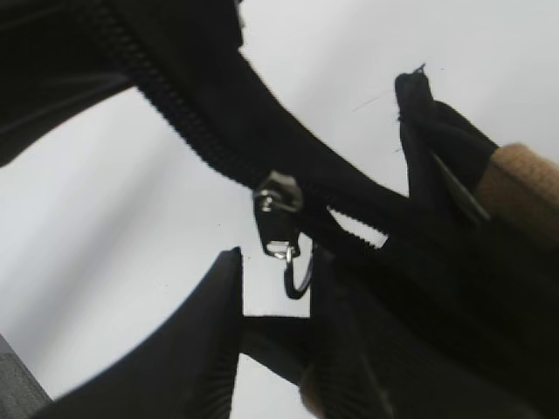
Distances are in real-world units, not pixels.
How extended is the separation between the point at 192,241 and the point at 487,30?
277 mm

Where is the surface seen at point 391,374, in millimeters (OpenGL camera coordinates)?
(16, -27, -64)

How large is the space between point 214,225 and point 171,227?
4.2cm

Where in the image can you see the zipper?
(278, 199)

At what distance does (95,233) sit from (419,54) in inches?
12.57

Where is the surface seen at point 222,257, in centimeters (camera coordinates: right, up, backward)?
(-1.5, -1.7, -11.0)

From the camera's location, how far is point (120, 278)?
37.2 cm

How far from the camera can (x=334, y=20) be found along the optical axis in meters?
0.368

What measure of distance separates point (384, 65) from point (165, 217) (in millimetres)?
222

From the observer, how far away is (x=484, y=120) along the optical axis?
295 millimetres

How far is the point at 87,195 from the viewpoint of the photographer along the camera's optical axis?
41.7 cm

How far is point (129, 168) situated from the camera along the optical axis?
40.7 cm

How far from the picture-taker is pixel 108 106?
0.442 metres

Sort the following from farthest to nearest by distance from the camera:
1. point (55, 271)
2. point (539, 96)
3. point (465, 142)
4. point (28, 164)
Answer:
point (28, 164) > point (55, 271) > point (539, 96) > point (465, 142)

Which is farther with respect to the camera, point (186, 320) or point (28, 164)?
point (28, 164)

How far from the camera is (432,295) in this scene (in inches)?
4.30

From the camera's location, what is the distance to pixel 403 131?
135 mm

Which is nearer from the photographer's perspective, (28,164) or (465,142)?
(465,142)
